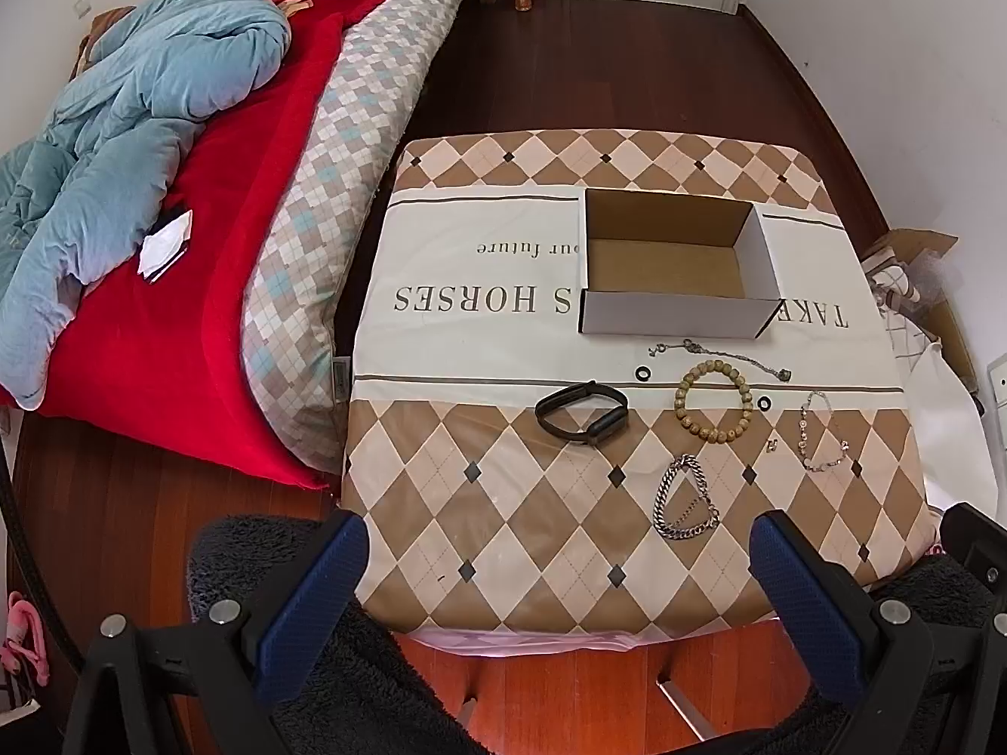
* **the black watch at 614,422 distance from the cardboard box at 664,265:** 7.3 inches
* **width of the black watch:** 2.9 inches
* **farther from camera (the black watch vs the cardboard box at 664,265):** the cardboard box
